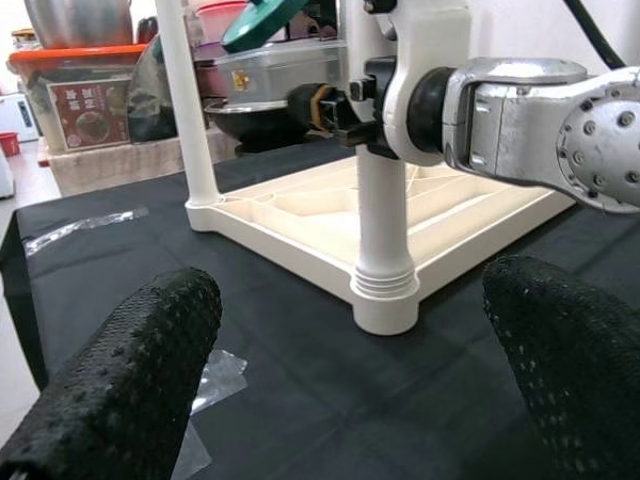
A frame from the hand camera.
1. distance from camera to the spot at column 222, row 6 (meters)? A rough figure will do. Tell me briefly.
The distance between the lens and the spot at column 222, row 6 is 1.25 m.
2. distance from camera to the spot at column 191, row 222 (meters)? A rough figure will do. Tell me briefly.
The distance between the lens and the spot at column 191, row 222 is 0.55 m.
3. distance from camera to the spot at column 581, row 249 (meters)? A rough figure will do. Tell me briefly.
The distance between the lens and the spot at column 581, row 249 is 0.42 m.
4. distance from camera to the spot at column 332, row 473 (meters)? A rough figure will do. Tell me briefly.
The distance between the lens and the spot at column 332, row 473 is 0.23 m.
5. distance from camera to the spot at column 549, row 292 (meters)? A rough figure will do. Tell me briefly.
The distance between the lens and the spot at column 549, row 292 is 0.08 m.
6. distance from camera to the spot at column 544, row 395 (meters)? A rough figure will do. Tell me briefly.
The distance between the lens and the spot at column 544, row 395 is 0.08 m.
